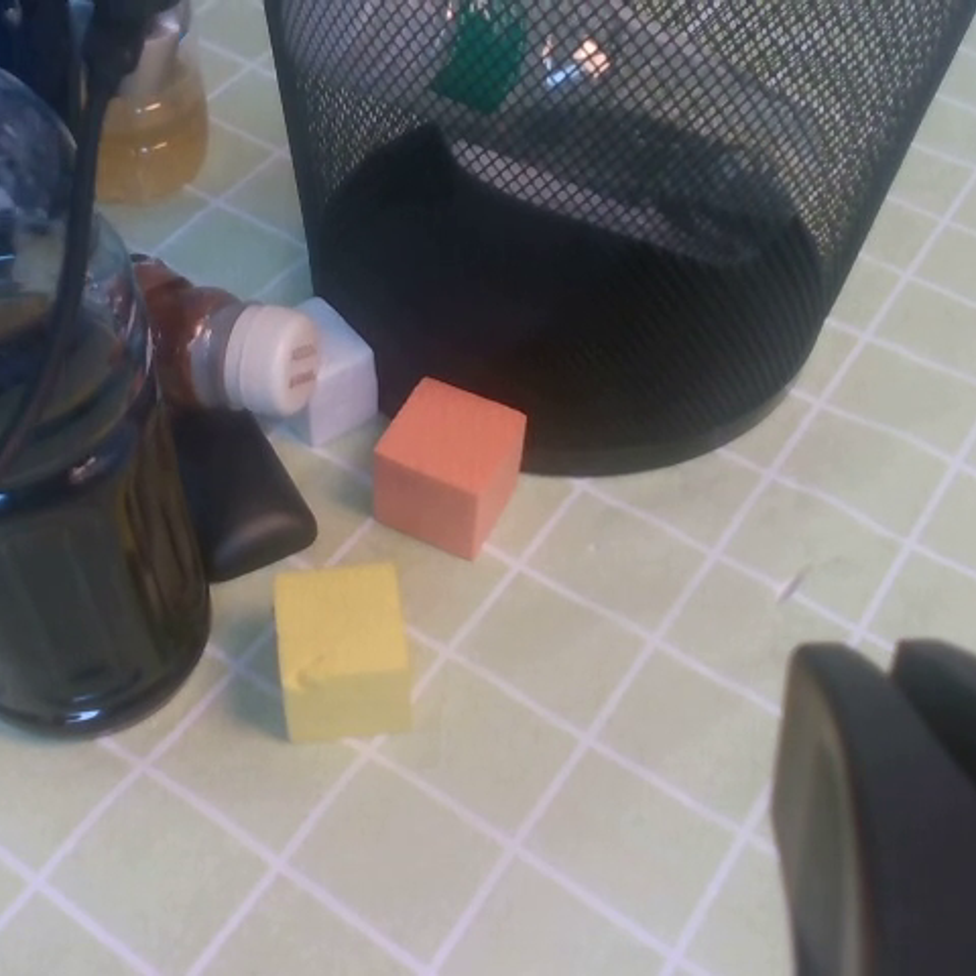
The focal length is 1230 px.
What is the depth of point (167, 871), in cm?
32.1
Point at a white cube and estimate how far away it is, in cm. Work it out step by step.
Location: (344, 405)
Edge pixels: (333, 437), (341, 315)
Apparent span = sqrt((341 - 333)^2 + (437 - 315)^2) = 122 px
True span: about 4.0 cm
Distance from the camera = focal length * true span / apparent span = 1230 * 4.0 / 122 = 40.3 cm
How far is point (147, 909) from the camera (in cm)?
31.5
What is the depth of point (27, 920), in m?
0.31
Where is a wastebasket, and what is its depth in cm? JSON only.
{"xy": [588, 212], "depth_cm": 33.0}
